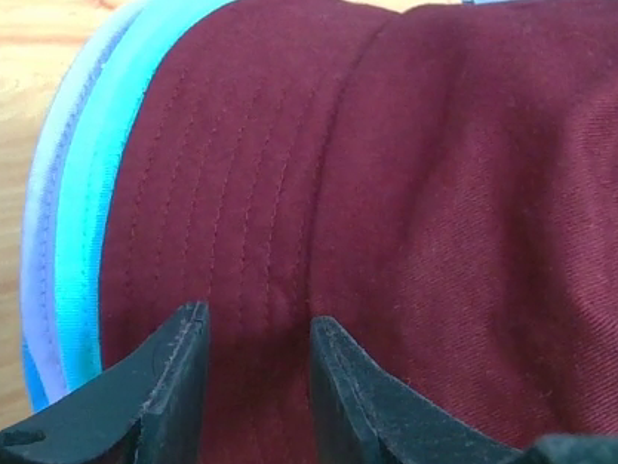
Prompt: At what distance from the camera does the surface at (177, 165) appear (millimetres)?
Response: 155 millimetres

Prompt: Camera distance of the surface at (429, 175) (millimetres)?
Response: 144 millimetres

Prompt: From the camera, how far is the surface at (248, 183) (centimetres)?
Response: 15.1 centimetres

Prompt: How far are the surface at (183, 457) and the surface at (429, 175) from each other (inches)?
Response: 3.1 inches

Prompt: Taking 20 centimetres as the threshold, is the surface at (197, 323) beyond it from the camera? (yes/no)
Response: no

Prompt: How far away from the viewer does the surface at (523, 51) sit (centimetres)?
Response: 14.9 centimetres

